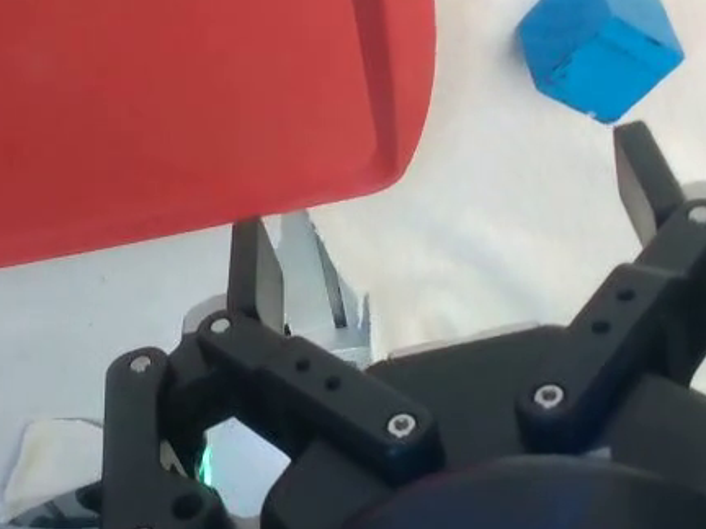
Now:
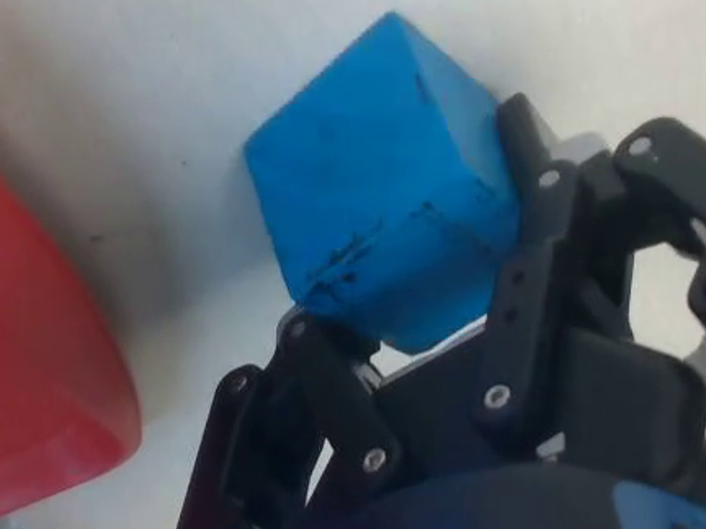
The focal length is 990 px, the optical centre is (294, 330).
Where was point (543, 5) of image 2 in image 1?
out of view
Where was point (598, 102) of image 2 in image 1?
[700, 19]
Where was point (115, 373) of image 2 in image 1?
[422, 107]
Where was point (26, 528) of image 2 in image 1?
[318, 222]
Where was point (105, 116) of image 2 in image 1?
out of view
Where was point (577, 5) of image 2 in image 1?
out of view
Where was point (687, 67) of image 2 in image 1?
out of view
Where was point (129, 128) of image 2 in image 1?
out of view
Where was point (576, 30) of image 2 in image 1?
out of view
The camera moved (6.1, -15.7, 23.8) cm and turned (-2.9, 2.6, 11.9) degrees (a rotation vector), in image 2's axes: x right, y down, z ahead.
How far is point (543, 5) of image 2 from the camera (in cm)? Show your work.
Match in image 1: out of view, so can't triangulate
Depth by eye ≈ 23.2 cm
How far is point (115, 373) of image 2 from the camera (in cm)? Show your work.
Match in image 1: (422, 107)
Lens distortion: small
Without the rotation = (422, 107) rotated by (2.9, -2.6, -11.9) degrees = (324, 38)
Parallax in y = 38 − 373 = -335 px
Pixels from centre = 38 − 330 = -292 px
Depth = (focal length × move down − pixels from centre × move ahead) ÷ parallax = (990 × (-15.7) − (-292) × 23.8) ÷ (-335) = (-15543 − (-6949.6)) ÷ (-335) = -8593.4 ÷ (-335) = 25.7 cm
